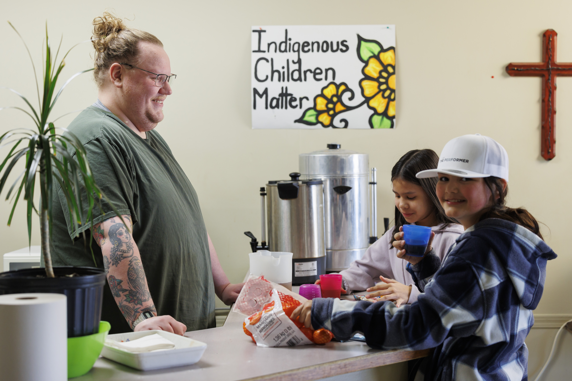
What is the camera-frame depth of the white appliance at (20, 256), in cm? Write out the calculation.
Opposite edges: (3, 260), (40, 255)
True size parallel to the image plane ≈ 17.2 cm
Size in pixels = √((40 − 3)² + (260 − 255)²) = 37 px
Focal length ≈ 450 px
Depth = focal length × true size ÷ size in pixels = 450 × 17.2 ÷ 37 = 209.2 cm
